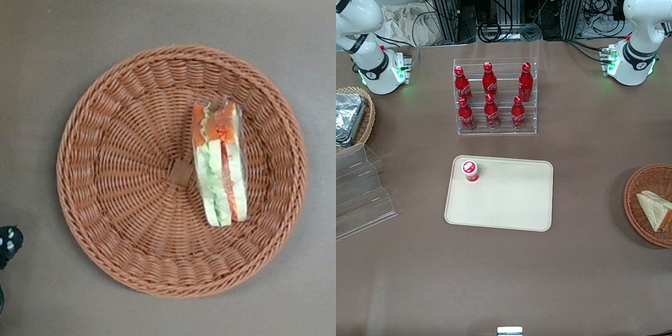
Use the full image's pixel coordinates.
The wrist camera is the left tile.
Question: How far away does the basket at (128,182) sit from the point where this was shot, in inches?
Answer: 23.1 inches.

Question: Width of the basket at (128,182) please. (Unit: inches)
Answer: 11.4 inches.

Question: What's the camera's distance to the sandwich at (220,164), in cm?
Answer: 49.2 centimeters.

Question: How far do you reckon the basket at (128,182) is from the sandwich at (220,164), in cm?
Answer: 14.2 centimeters.

